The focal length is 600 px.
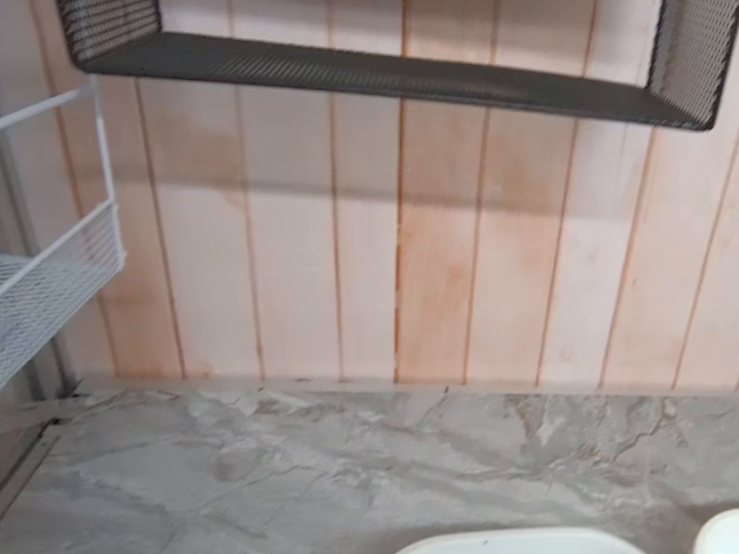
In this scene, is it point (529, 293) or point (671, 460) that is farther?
point (529, 293)

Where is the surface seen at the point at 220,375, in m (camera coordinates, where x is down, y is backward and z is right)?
(0.085, -0.582, -0.127)

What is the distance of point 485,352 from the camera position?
0.552 meters

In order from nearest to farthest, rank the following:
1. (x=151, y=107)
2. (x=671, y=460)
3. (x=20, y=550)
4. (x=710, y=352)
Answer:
(x=20, y=550) < (x=671, y=460) < (x=151, y=107) < (x=710, y=352)

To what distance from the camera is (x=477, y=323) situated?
54.1 centimetres

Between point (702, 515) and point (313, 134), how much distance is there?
39.9 cm

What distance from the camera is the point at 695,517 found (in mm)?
387

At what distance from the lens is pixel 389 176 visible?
19.61 inches

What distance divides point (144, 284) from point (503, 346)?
31.1cm

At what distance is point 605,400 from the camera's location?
504mm

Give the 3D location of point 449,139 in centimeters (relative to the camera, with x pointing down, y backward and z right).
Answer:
(-10.2, -48.2, 6.7)

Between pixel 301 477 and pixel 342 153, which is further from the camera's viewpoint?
pixel 342 153

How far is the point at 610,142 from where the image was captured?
470 millimetres

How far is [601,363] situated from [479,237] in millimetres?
173

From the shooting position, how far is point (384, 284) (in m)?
0.534

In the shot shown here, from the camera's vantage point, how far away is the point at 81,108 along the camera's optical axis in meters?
0.498

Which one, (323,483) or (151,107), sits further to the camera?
(151,107)

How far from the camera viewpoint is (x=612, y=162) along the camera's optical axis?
47.5 centimetres

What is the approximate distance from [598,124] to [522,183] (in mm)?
77

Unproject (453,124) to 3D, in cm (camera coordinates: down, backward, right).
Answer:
(-11.2, -47.7, 6.9)

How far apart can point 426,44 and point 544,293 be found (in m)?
0.220

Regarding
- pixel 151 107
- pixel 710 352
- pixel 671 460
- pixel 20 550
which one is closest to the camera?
pixel 20 550

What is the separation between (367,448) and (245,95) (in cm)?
26.5
